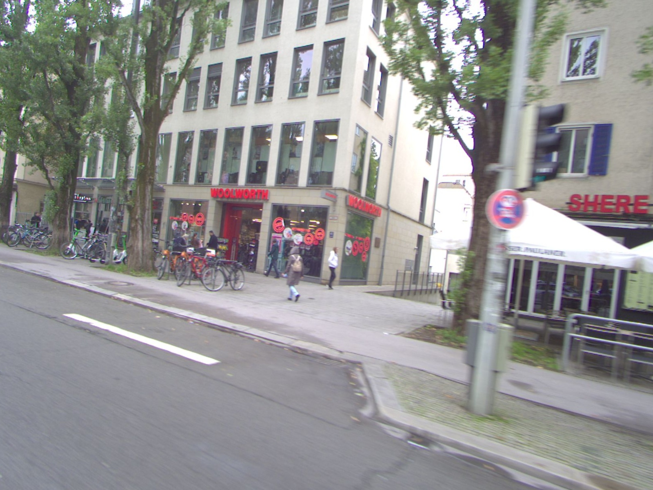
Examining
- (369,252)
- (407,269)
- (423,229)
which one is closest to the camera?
(369,252)

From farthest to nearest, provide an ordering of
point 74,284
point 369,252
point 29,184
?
point 29,184 → point 369,252 → point 74,284

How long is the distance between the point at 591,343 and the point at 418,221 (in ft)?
66.8

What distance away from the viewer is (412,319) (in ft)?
36.3

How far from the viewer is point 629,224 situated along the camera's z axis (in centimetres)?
1235

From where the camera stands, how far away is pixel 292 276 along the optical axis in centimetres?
1183

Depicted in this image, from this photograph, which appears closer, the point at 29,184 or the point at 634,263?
the point at 634,263

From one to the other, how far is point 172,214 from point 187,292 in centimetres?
1431

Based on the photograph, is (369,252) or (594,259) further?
(369,252)

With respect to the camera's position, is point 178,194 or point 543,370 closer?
point 543,370

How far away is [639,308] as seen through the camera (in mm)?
12699

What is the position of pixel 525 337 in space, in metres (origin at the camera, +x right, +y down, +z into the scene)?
(4.90, 2.20, 10.22)

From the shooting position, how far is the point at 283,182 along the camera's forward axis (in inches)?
786

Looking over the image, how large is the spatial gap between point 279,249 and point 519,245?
11.7 metres

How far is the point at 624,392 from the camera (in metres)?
6.40

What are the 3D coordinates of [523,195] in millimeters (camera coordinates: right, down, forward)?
(2079, -504, 4425)

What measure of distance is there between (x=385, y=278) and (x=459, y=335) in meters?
14.8

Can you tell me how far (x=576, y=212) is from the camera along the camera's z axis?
13073mm

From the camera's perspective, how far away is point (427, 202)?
2974cm

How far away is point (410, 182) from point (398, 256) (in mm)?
4679

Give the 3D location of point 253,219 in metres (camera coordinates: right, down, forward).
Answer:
(-4.56, -1.51, 24.97)

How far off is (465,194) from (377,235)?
52.9 metres

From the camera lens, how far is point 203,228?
22142 millimetres
